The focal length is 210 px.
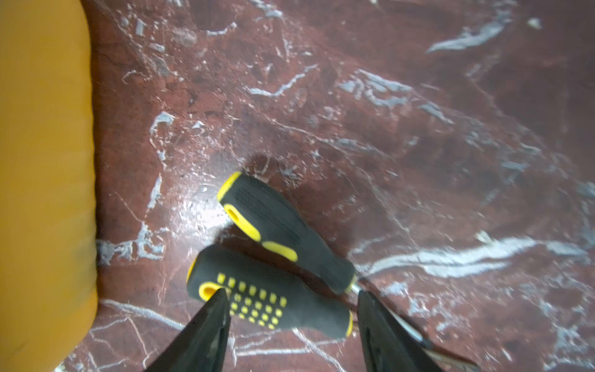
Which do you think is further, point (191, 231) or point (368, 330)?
point (191, 231)

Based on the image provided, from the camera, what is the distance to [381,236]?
12.3 centimetres

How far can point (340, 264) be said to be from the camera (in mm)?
113

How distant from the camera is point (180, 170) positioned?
0.401 ft

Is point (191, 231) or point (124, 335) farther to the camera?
point (124, 335)

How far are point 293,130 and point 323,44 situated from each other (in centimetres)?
4.2

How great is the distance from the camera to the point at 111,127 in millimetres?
119

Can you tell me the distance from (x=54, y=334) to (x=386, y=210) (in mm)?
185

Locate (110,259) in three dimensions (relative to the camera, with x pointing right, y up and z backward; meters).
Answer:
(-0.120, -0.047, -0.137)

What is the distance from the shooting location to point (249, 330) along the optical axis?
14.2 cm

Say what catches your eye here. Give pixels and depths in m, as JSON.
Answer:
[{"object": "yellow-dotted handle", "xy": [268, 303], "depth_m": 0.108}]

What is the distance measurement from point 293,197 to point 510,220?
0.122m

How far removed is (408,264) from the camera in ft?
0.412

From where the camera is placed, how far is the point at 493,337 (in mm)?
132

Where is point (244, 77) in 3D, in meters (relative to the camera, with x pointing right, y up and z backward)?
(-0.025, 0.051, -0.110)

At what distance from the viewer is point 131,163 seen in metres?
0.123

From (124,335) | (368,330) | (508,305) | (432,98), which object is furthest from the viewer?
(124,335)

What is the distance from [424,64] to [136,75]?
0.492 ft
